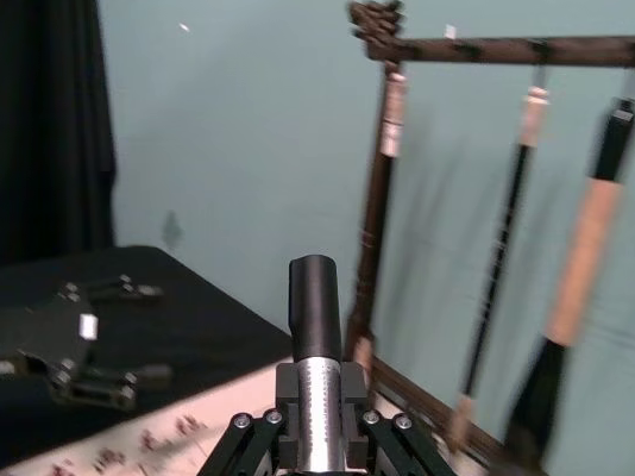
In this photo, of point (332, 8) and point (132, 458), the more distant one is point (332, 8).
Along the camera's viewing axis, point (505, 173) is 37 centimetres out.
The segment joining point (458, 6) and point (289, 427) has a length of 36 centimetres.
Out of point (458, 6) and point (289, 427), the one further from the camera is point (458, 6).
Taking depth into account, point (505, 173) and point (482, 144) are 3 centimetres apart.
